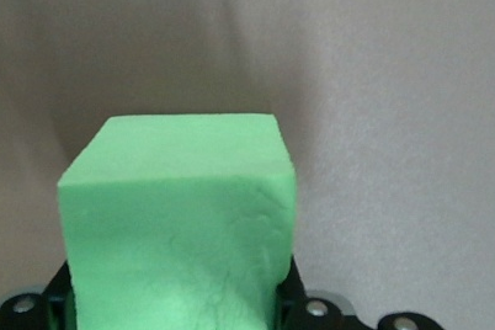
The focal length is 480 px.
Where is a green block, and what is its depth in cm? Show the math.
Position in the image: (179, 203)
Opposite edges: (68, 253), (291, 242)
Apparent size = √((291 - 68)² + (253 - 242)²) = 223 px
Actual size ≈ 5.7 cm
Depth = focal length · actual size / apparent size = 480 · 5.7 / 223 = 12.3 cm
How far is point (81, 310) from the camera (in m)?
0.124
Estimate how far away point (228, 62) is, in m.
0.171
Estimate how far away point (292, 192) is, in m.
0.120
